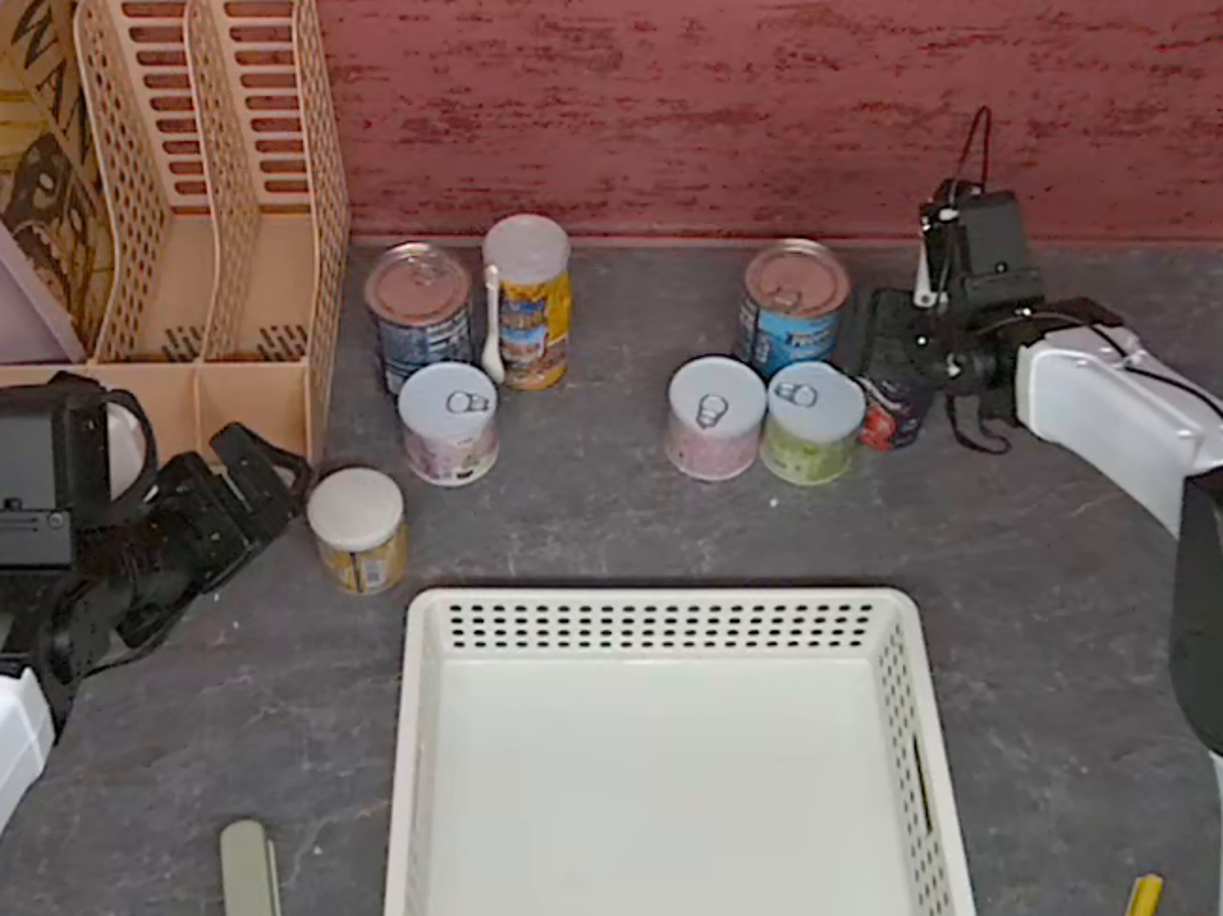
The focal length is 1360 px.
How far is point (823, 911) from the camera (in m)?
0.860
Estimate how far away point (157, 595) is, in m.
0.698
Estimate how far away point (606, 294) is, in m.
1.210
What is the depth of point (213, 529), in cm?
72.5
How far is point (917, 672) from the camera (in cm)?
88.5
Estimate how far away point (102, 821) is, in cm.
89.8
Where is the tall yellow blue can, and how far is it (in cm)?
(527, 269), 103.1 cm
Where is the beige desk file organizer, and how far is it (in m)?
(222, 79), 1.119 m
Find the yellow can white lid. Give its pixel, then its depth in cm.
(356, 516), 96.4 cm
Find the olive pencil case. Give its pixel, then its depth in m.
(251, 881), 0.840 m
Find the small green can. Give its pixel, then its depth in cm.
(813, 409), 104.5 cm
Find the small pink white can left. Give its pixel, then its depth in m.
(448, 410), 1.042 m
